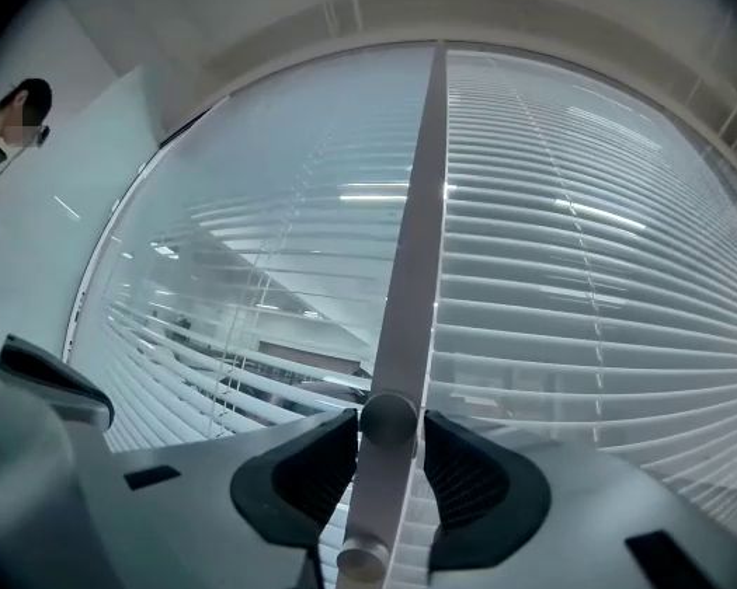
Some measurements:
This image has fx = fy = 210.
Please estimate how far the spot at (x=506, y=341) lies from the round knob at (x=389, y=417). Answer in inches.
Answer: 3.7 inches
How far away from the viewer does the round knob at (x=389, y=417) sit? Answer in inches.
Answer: 4.3 inches
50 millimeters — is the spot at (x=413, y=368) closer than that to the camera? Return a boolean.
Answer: False
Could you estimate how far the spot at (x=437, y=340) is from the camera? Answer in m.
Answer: 0.139 meters
